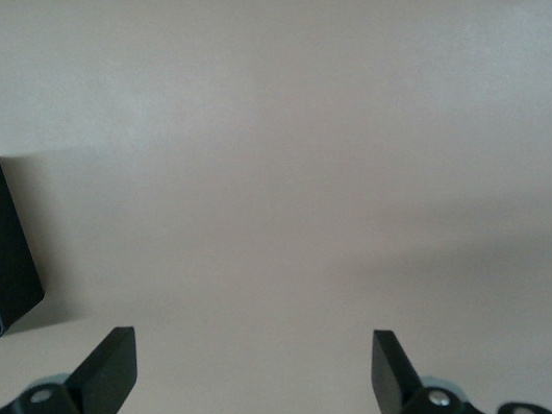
### In this image, is point (x=241, y=320) over 10 in away from the camera? Answer yes or no.
Yes

### depth of point (x=462, y=139)
Answer in a sentence.
It's about 21.5 in away.

### Say the depth of point (x=206, y=308). Tell me briefly.
23.7 in or so.

### So how far away from us is point (x=395, y=275) in this picture? Answer in a sentence.
The depth is 22.9 in.

